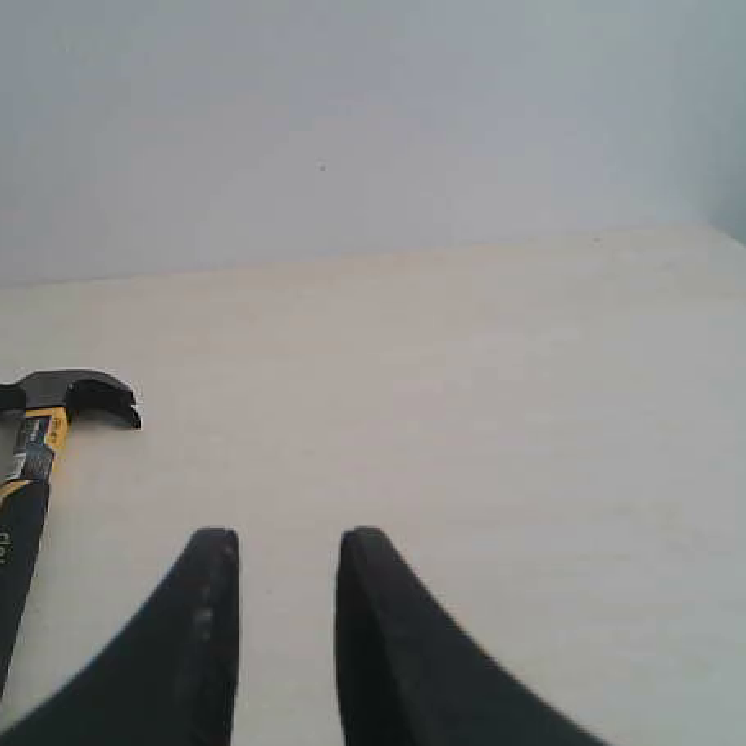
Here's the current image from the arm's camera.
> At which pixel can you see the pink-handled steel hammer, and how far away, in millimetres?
I can't spot any pink-handled steel hammer.
